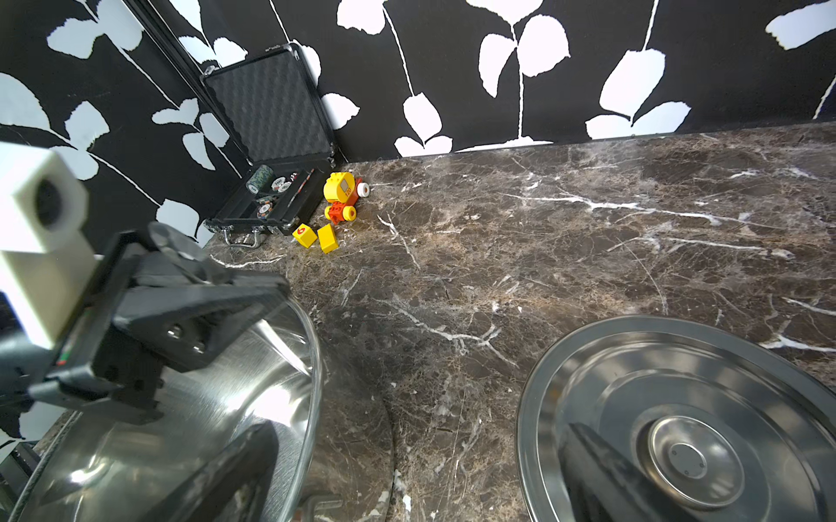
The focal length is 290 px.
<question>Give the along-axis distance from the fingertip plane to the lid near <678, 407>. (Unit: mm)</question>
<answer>118 mm along the approach axis.</answer>
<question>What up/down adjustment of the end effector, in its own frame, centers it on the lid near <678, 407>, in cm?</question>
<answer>Move 12.7 cm down.</answer>
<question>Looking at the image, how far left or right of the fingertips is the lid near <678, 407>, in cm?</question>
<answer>Something like 23.0 cm to the right.</answer>
